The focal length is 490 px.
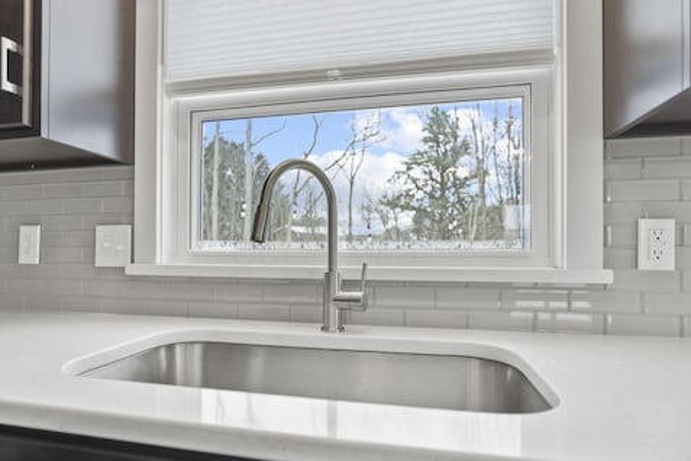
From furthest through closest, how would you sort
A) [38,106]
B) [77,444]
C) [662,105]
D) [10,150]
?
1. [10,150]
2. [38,106]
3. [662,105]
4. [77,444]

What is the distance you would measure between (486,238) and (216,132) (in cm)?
87

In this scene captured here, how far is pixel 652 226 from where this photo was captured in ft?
3.76

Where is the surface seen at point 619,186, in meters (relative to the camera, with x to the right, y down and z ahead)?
(0.64, -0.10, 1.18)

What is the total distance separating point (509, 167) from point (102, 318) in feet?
3.94

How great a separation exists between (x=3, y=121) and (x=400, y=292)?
1027 mm

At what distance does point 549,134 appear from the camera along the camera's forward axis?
1.28 meters

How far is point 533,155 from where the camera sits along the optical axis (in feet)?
4.22

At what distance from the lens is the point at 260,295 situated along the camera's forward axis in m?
1.36

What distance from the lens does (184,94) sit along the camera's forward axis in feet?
4.88

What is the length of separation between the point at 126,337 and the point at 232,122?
74 cm

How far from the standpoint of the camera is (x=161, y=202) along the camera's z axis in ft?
4.76

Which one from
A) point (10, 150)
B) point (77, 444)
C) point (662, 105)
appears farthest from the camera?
point (10, 150)

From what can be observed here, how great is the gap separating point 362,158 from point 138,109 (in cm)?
68

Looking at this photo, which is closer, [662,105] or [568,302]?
[662,105]

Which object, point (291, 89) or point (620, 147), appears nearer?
point (620, 147)

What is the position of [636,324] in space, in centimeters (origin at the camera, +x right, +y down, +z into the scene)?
(68, 22, 116)

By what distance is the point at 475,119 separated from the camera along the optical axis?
136 cm

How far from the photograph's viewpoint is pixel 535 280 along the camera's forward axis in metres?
1.16

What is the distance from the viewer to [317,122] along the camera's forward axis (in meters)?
1.46

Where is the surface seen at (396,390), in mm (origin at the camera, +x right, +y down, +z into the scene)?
(112, 357, 1076)

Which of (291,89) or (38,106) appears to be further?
(291,89)

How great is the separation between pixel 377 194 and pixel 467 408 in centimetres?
62
